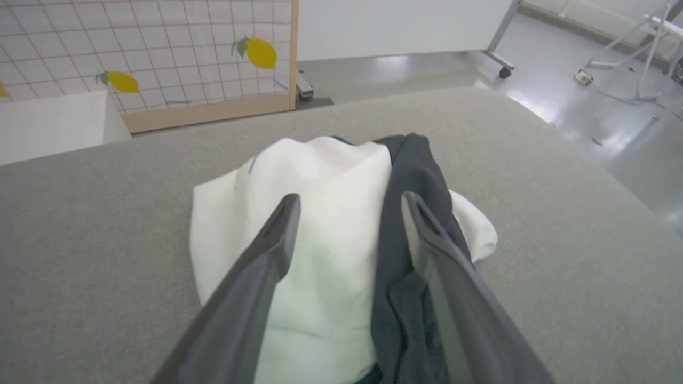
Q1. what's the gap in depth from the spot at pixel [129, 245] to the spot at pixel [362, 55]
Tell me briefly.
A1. About 91.7 cm.

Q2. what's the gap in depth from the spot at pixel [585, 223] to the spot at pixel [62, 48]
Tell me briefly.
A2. About 23.5 cm.

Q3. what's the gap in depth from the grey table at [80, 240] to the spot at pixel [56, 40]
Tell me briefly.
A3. About 32.0 cm.

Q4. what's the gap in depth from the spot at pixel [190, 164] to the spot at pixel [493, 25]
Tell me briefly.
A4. About 104.7 cm.

